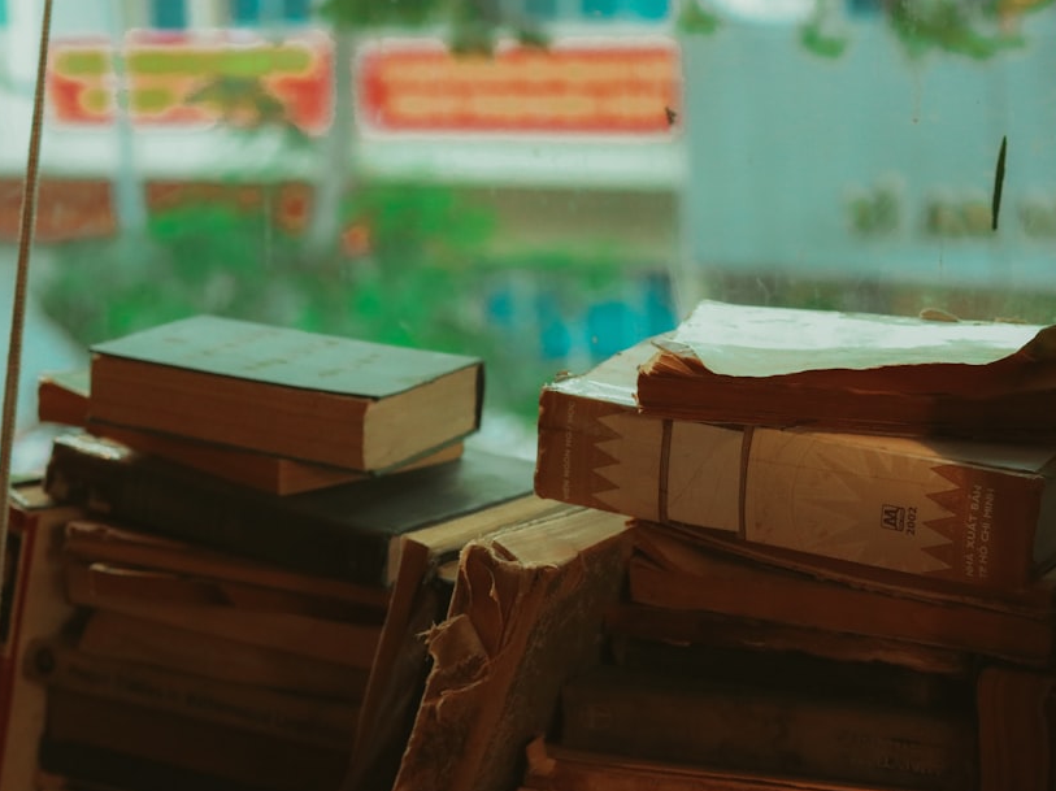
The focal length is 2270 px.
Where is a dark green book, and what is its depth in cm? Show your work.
Location: (283, 522)
Opposite edges: (46, 487), (525, 495)
Span in the image = sqrt((525 - 46)^2 + (495 - 487)^2) = 479 px
Real span: about 24.9 cm
Depth = focal length * real span / span in the image = 2270 * 24.9 / 479 = 118.0 cm
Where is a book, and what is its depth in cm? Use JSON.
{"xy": [807, 485], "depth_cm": 98.2}
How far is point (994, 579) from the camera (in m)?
0.952
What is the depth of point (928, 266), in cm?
122.1
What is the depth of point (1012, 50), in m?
1.179
